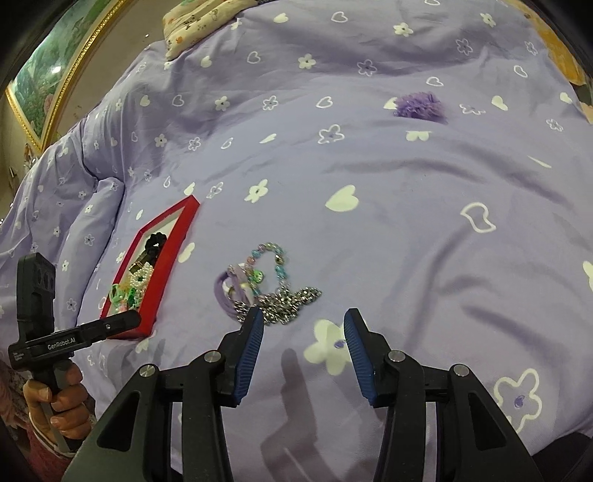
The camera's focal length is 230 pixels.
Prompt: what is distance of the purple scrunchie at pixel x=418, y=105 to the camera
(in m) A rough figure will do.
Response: 0.24 m

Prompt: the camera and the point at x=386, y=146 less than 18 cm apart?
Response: no

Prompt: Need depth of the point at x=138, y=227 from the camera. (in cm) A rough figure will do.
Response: 53 cm

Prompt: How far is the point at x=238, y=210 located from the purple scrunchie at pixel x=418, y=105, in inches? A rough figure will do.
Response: 12 in

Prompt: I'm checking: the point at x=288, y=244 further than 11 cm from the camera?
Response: yes

